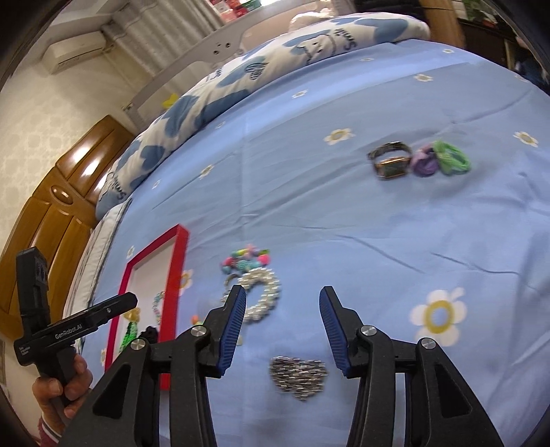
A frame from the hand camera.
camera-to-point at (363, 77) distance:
415 mm
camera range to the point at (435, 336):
112 mm
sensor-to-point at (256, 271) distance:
232 mm
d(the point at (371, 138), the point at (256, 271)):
254 mm
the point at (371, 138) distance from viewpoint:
275 mm
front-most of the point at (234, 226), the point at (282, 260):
the point at (282, 260)
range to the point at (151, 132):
790 mm
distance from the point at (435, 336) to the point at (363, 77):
594 mm
